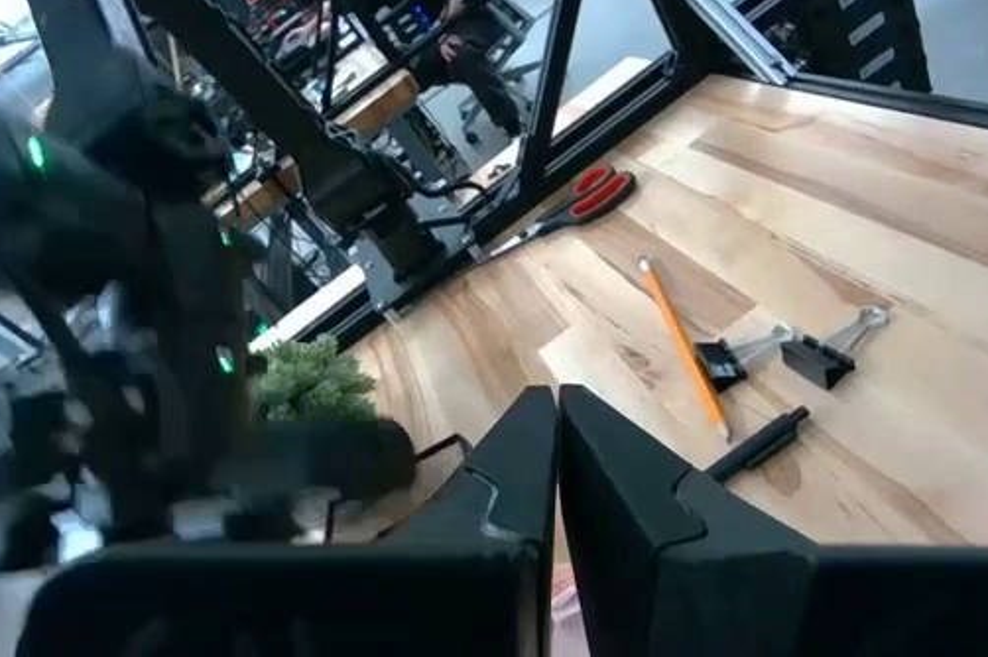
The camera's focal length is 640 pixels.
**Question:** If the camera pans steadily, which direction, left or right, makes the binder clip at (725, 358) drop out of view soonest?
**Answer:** left

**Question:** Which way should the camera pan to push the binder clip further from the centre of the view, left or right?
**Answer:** left

